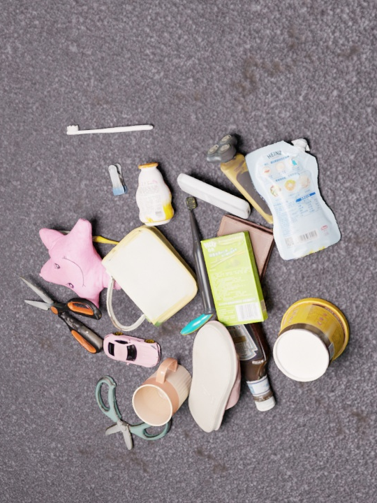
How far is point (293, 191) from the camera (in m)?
1.031
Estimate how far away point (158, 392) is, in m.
1.181
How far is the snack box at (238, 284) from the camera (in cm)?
110.8
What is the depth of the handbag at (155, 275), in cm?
118.3
